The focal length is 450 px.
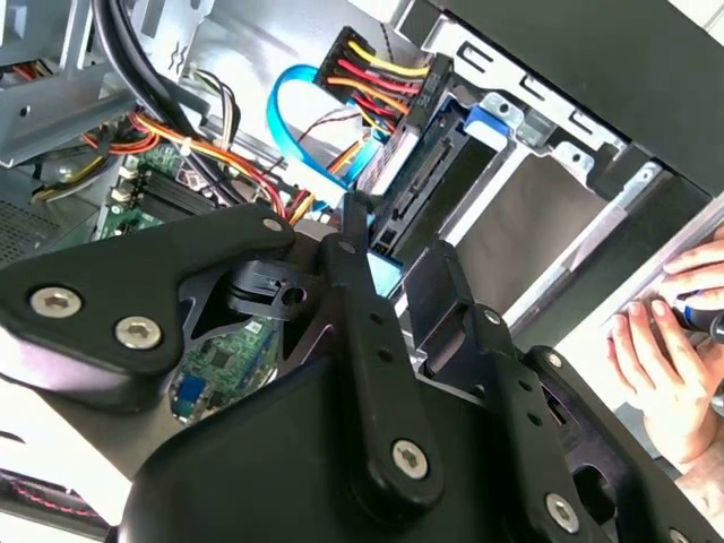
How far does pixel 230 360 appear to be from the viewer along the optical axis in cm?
42.5

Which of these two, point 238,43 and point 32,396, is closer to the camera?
point 32,396

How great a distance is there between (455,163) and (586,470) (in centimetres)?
11.9

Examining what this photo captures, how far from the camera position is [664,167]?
0.161m

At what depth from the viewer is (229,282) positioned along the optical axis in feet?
0.343

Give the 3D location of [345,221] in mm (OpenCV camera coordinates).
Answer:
(-5, -14, 130)

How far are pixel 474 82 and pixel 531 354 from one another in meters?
0.091

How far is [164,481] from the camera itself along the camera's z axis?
0.178 ft

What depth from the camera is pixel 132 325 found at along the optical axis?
0.221 ft

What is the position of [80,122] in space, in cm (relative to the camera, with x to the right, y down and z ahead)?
(-14.9, -7.8, 23.6)

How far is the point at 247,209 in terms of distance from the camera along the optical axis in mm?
111

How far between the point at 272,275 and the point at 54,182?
0.305 metres

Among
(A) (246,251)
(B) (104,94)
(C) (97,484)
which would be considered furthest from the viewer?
(B) (104,94)

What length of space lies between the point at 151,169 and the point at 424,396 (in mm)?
305

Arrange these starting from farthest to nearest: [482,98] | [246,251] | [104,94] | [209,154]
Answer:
[104,94], [209,154], [482,98], [246,251]

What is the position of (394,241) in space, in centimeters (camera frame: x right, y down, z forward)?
(1.5, -1.2, 20.0)

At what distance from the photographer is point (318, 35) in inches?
11.48

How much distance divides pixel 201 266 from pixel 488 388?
0.065 metres

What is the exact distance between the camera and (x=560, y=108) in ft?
0.501

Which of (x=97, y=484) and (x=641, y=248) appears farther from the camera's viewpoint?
(x=641, y=248)

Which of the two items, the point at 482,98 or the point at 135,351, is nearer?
the point at 135,351

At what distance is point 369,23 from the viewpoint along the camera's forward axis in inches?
11.27

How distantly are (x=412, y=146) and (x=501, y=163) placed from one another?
37 millimetres
